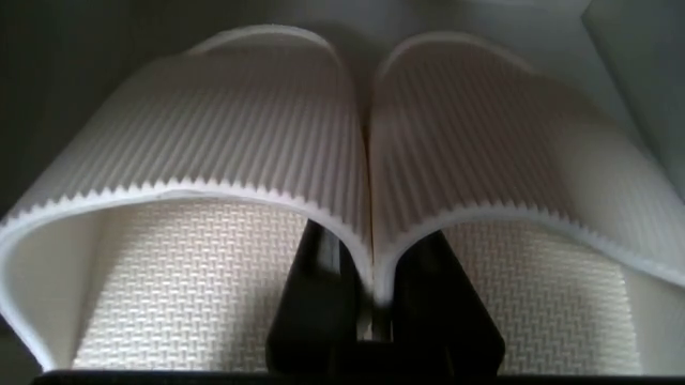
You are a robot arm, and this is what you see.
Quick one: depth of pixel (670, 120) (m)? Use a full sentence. The picture puts pixel (670, 120) at a depth of 0.211 metres.
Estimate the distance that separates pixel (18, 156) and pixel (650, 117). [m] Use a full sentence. A string stretched from pixel (18, 156) to pixel (650, 117) would measure 0.388 metres.
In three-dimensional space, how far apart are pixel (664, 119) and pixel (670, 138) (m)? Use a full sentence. Measured in 3D, the distance from pixel (664, 119) to pixel (670, 138) is 0.013 metres.
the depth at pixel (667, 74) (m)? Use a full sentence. Pixel (667, 74) sits 0.211 metres from the camera.
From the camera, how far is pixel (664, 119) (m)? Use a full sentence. The range from the camera to pixel (664, 119) is 0.215 metres.
